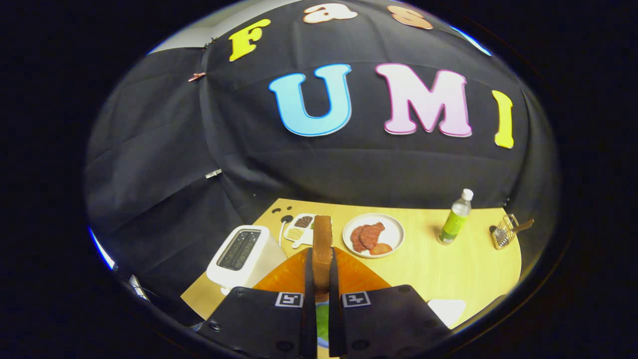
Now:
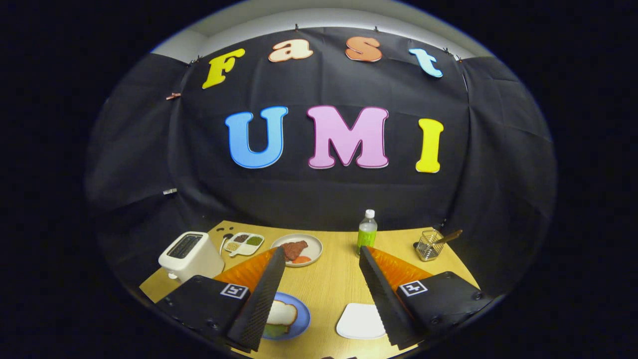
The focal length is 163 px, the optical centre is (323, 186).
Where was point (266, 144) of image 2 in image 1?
[329, 107]
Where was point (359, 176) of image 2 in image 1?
[441, 145]
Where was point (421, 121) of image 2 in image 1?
[494, 93]
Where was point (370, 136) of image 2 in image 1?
[452, 100]
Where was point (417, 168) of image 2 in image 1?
[496, 141]
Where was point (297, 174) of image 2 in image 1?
[369, 141]
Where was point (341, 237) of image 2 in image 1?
[419, 216]
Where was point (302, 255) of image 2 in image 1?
[381, 242]
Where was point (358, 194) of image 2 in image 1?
[440, 165]
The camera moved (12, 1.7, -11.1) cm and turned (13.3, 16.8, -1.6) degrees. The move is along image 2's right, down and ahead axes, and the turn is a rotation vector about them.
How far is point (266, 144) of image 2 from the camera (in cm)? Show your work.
In image 1: (329, 107)
Lens distortion: too large to triangulate
Estimated depth ~ 68.9 cm
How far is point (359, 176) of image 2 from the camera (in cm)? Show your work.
In image 1: (441, 145)
Lens distortion: too large to triangulate
Estimated depth ~ 69.7 cm
